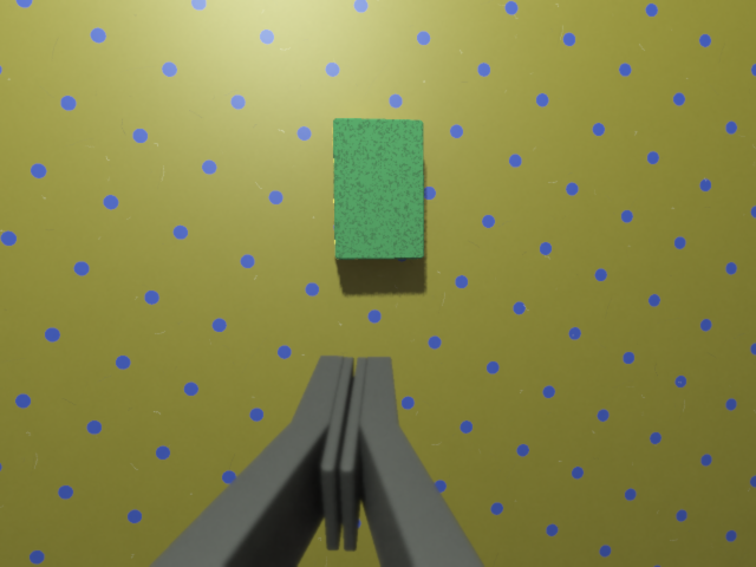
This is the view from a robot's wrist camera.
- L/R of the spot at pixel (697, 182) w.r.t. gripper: right
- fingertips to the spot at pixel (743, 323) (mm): 427
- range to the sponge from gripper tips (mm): 228
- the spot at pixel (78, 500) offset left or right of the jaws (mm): left: 227
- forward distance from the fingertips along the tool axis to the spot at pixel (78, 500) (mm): 144
